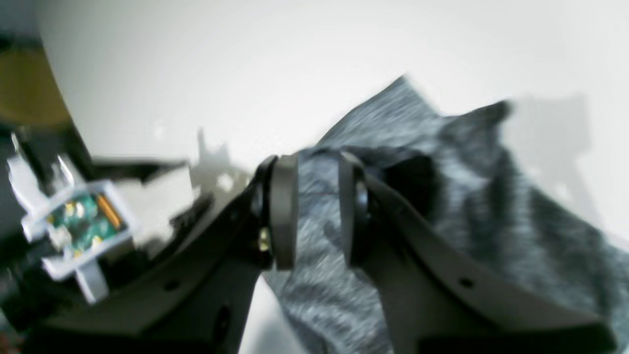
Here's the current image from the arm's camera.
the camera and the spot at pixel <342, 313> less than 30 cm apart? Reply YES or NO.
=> YES
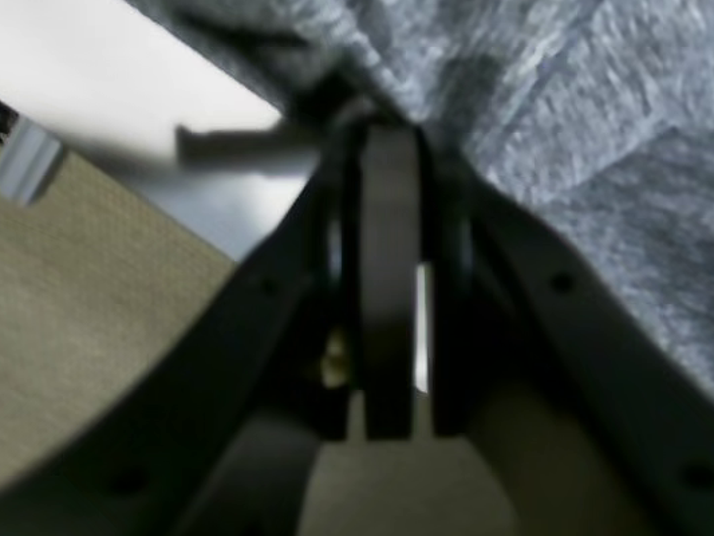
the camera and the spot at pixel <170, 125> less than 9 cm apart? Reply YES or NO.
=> NO
